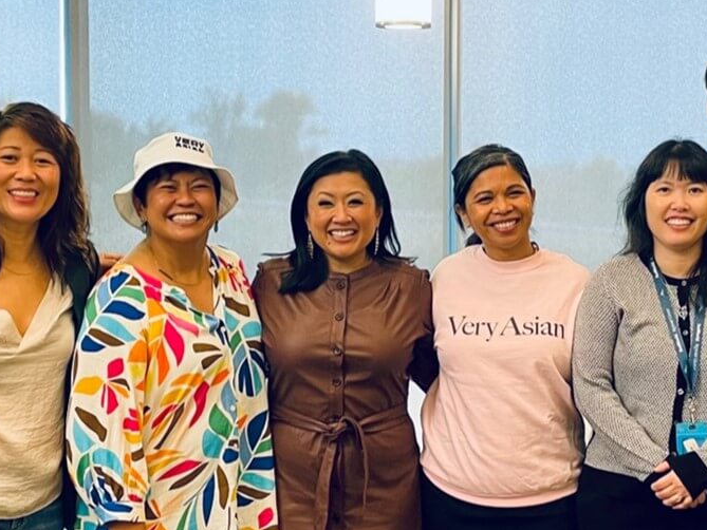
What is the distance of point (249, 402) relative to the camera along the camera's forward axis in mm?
2428

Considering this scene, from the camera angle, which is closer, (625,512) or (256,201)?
(625,512)

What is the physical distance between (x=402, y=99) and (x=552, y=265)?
265 centimetres

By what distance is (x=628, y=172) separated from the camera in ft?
16.2

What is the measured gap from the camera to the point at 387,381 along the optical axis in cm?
250

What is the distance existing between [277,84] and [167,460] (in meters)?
3.10

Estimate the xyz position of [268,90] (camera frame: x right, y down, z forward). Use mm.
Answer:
(-371, -781, 5125)

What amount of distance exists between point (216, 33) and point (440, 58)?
1.00 meters

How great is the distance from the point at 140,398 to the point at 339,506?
20.8 inches

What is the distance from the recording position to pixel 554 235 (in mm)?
5072

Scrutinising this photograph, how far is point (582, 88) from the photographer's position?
16.2 ft

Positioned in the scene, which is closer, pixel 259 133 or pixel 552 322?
pixel 552 322

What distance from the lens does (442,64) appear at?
5013 mm

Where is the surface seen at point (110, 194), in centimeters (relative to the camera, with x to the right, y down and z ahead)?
(-110, -31, 526)

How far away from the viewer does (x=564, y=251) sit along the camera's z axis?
505 centimetres

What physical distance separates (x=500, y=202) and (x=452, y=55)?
8.68ft

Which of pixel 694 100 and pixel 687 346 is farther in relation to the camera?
pixel 694 100

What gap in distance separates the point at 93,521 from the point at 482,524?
32.1 inches

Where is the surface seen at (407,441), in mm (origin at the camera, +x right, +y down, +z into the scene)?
(122, 403, 2519)

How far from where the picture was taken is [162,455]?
227 centimetres

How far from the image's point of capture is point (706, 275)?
2.31 m
